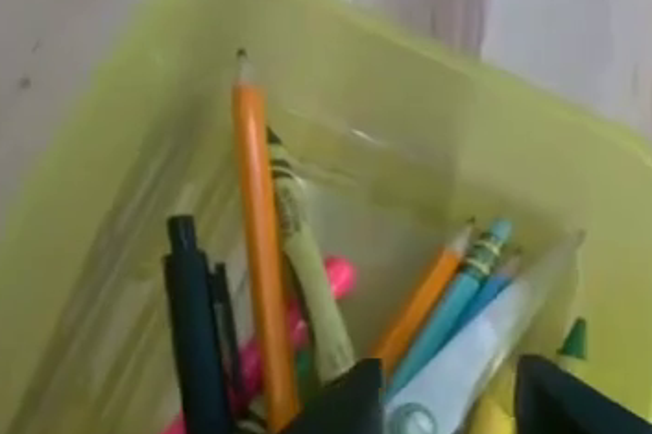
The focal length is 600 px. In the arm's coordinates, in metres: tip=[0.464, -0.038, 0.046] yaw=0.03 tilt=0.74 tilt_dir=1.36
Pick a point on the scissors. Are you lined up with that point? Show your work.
Scissors: pixel (457, 383)
Spot straight below the gripper: (411, 405)
Gap right in the image: about 0.012 m
Gap up in the image: about 0.006 m
Image right, in the arm's axes = (cos(yaw), sin(yaw)) = (cos(0.03), sin(0.03)) = (1.000, 0.030)
Image up, in the arm's axes = (-sin(yaw), cos(yaw)) = (-0.030, 1.000)
Move = gap right * image right + gap up * image up = 0.012 * (1.000, 0.030) + 0.006 * (-0.030, 1.000) = (0.012, 0.006) m
Target = tip + move = (0.464, -0.038) + (0.012, 0.006) = (0.476, -0.032) m
Distance to move = sqrt(0.012^2 + 0.006^2) = 0.013 m
Lined up (within 0.02 m)? 0.013 < 0.02, so yes
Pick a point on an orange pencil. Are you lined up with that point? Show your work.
Orange pencil: pixel (261, 239)
Spot straight below the gripper: (411, 405)
Gap right in the image: about -0.036 m
Gap up in the image: about 0.034 m
Image right, in the arm's axes = (cos(yaw), sin(yaw)) = (cos(0.03), sin(0.03)) = (1.000, 0.030)
Image up, in the arm's axes = (-sin(yaw), cos(yaw)) = (-0.030, 1.000)
Move = gap right * image right + gap up * image up = -0.036 * (1.000, 0.030) + 0.034 * (-0.030, 1.000) = (-0.037, 0.033) m
Target = tip + move = (0.464, -0.038) + (-0.037, 0.033) = (0.427, -0.005) m
Distance to move = sqrt((-0.037)^2 + 0.033^2) = 0.050 m
Lined up (within 0.02 m)? 0.050 >= 0.02, so no
